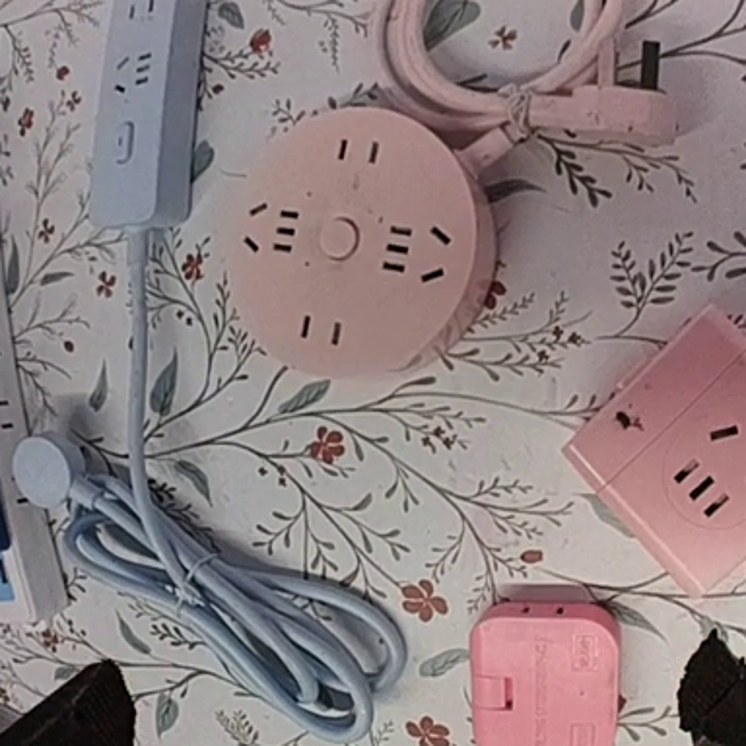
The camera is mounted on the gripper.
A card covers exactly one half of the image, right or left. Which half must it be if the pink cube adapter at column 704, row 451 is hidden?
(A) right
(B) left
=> (A)
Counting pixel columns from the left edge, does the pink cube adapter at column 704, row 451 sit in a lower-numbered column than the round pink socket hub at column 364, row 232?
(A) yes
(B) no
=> (B)
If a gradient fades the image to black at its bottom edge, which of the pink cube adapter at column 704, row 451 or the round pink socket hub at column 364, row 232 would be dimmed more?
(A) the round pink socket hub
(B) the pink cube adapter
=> (B)
